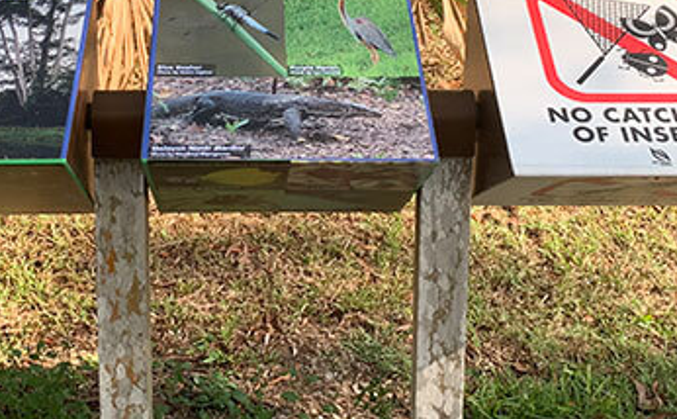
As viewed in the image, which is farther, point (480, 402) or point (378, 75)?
point (480, 402)

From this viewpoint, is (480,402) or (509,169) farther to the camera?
(480,402)

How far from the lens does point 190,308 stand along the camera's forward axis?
11.6 feet

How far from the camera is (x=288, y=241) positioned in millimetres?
3995

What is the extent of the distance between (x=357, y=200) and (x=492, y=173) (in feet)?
0.86

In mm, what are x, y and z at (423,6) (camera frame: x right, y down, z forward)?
(336, -801, 4615)

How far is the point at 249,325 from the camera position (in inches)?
136

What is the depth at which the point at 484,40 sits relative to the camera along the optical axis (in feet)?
7.22

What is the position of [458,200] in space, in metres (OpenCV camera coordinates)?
(0.23, -0.02, 2.27)

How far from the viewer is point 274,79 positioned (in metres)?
2.11

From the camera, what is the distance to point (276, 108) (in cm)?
204

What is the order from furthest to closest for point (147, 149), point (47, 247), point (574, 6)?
point (47, 247)
point (574, 6)
point (147, 149)

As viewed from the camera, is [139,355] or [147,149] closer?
[147,149]

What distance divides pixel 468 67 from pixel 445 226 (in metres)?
0.38

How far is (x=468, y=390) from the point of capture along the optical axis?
3.12m

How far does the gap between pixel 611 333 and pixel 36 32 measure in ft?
6.68

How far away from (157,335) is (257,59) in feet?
4.74

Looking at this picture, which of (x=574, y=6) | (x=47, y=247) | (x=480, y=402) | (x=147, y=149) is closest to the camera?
(x=147, y=149)

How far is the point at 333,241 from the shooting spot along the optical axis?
400 cm

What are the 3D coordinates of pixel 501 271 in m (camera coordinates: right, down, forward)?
(0.53, 0.20, 3.84)

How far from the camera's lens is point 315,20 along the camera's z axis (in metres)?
2.26

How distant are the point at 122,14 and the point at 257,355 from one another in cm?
125

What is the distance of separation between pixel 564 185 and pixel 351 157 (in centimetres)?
43
